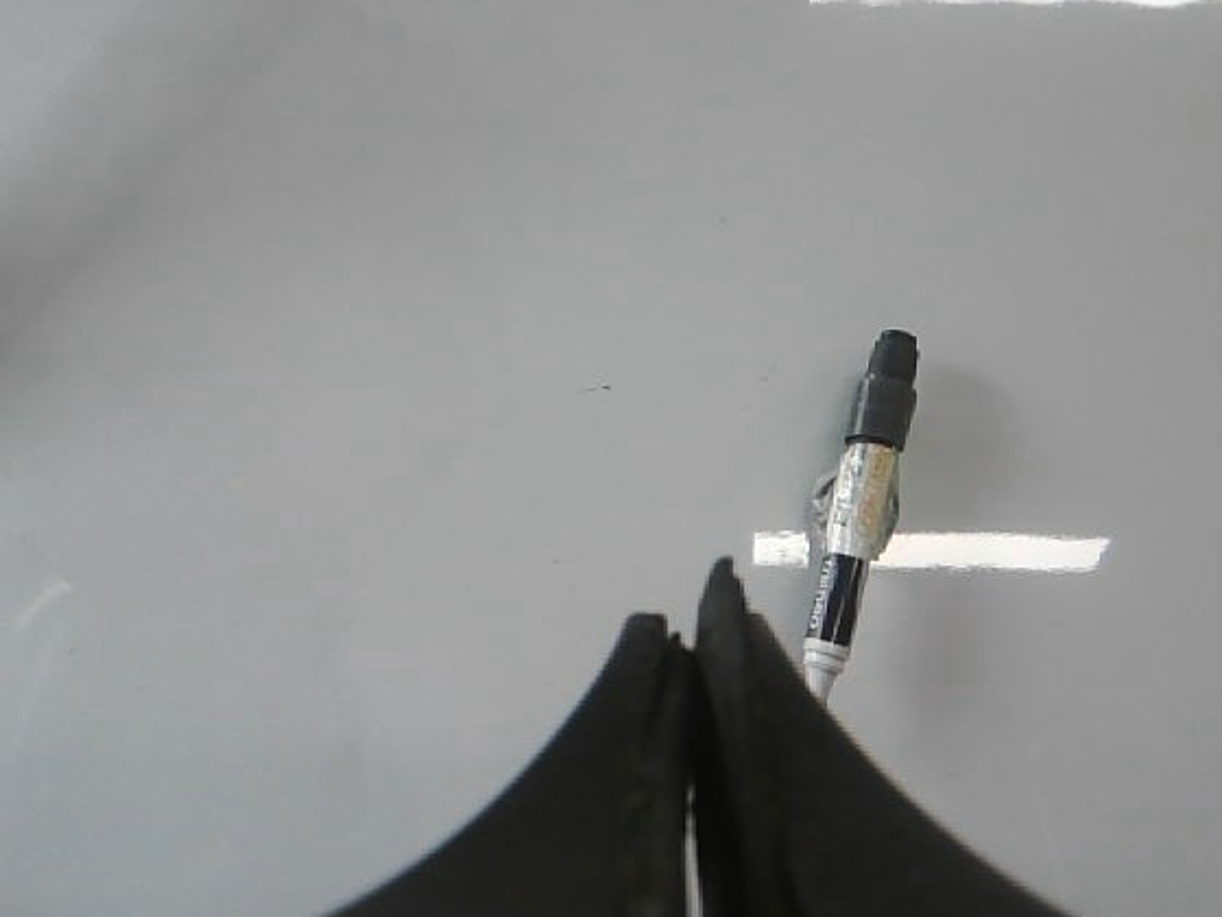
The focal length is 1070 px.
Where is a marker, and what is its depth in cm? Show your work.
Position in the image: (865, 487)
Opposite edges: (831, 510), (888, 521)
Size in the image = sqrt((888 - 831)**2 + (521 - 510)**2) = 58 px
Actual size ~ 1.9 cm
Distance from the camera = focal length * actual size / size in the image = 1070 * 1.9 / 58 = 35.1 cm
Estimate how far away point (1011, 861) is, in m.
0.35
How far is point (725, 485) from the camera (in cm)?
37.1
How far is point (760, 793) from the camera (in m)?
0.08
